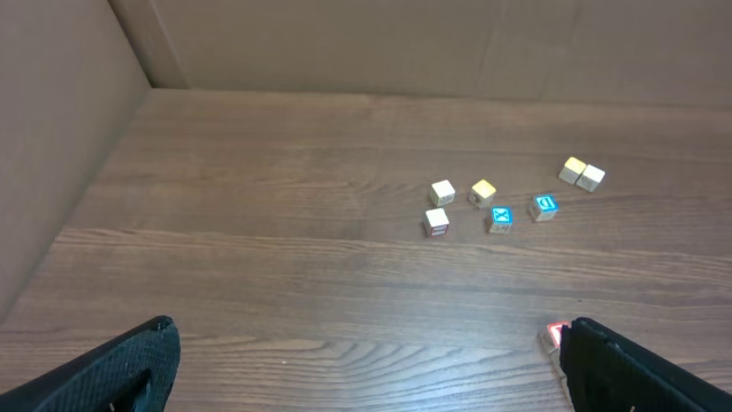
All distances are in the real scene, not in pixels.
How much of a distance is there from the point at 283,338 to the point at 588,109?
76.5cm

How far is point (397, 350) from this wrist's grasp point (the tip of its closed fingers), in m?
0.436

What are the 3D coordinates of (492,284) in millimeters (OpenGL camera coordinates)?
(187, -116, -556)

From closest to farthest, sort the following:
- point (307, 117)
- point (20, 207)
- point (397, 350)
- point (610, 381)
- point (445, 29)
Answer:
point (610, 381), point (397, 350), point (20, 207), point (445, 29), point (307, 117)

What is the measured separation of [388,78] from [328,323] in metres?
0.529

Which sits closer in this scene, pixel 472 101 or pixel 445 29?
pixel 445 29

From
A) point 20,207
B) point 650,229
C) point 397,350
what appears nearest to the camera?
point 397,350

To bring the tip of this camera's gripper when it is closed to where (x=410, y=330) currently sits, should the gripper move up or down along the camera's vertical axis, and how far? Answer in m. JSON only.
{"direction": "down", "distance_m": 0.137}

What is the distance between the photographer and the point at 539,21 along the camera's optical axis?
26.71 inches

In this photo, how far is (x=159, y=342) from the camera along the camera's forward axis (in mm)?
81

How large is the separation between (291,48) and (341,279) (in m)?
0.498

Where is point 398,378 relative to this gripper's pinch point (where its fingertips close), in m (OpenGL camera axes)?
(0.041, -0.188, -0.384)

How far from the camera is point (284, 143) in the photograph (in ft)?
2.376

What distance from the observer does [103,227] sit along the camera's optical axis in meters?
0.609

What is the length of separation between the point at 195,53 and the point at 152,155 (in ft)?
0.845

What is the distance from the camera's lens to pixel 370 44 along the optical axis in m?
0.740

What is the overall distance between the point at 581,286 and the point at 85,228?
794mm

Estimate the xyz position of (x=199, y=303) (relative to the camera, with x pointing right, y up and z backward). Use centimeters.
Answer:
(-24.2, -14.0, -53.4)

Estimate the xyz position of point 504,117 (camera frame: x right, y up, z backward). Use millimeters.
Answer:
(288, 188, -776)

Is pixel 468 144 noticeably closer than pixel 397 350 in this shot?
No

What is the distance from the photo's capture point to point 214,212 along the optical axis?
627 mm

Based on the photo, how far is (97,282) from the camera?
0.552 m

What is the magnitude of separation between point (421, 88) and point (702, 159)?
22.23 inches

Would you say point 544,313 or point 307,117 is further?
point 307,117

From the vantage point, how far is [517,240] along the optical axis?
0.601m

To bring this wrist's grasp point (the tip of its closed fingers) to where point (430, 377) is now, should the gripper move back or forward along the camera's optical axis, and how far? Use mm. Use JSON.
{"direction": "forward", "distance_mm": 385}

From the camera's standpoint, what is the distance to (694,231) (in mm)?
613
